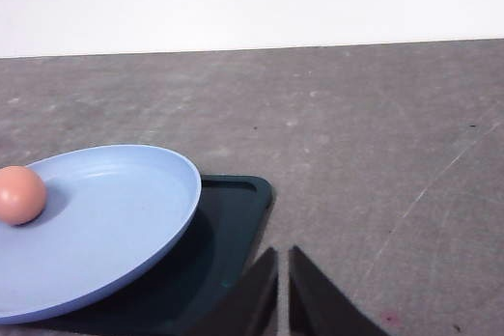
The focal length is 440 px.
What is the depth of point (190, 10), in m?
0.70
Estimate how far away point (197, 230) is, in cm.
33.2
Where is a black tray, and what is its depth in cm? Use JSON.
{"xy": [158, 306], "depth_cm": 27.2}
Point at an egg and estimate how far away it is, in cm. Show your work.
Pixel: (14, 192)
Opposite edges: (2, 220), (28, 168)
Size in the image = √((28 − 2)² + (220 − 168)²) = 58 px
Physical size ≈ 4.3 cm
Distance from the camera = focal length × physical size / size in the image = 440 × 4.3 / 58 = 32.6 cm
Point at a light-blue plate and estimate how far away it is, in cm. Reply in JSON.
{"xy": [122, 202], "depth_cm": 36.3}
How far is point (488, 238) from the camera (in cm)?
30.5
